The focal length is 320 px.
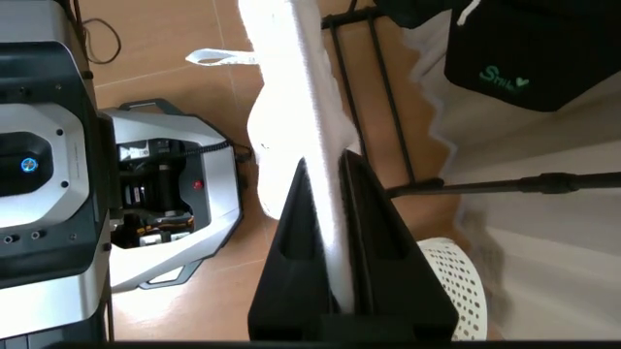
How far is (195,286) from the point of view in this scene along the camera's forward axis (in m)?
1.19

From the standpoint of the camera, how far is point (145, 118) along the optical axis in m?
0.97

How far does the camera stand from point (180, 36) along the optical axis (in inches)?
47.48

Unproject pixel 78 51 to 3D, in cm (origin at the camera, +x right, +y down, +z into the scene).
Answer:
(-28.6, -15.2, 37.7)

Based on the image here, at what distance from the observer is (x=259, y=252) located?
3.977 ft

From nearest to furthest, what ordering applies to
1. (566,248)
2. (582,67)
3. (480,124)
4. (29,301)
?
1. (29,301)
2. (582,67)
3. (566,248)
4. (480,124)

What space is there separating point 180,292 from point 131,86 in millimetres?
811

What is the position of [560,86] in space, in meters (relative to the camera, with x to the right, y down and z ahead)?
(0.463, -0.164, 0.568)

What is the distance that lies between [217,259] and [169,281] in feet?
0.61

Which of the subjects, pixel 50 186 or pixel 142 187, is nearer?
pixel 50 186

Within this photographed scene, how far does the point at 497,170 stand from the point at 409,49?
59.9cm

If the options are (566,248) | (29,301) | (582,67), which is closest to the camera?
(29,301)

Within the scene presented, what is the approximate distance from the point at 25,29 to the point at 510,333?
4.687ft

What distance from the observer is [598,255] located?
69.3 centimetres

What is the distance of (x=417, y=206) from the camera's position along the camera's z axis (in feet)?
4.12

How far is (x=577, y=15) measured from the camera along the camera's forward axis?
1.442ft

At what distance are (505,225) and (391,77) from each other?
68.7cm

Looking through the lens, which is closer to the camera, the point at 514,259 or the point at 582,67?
the point at 582,67

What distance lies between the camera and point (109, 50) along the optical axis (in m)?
1.18

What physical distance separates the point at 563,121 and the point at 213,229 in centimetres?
99.6

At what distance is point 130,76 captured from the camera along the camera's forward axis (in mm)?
1180

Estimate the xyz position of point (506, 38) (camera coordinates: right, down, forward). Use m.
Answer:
(0.341, -0.239, 0.535)

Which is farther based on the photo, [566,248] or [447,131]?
[447,131]
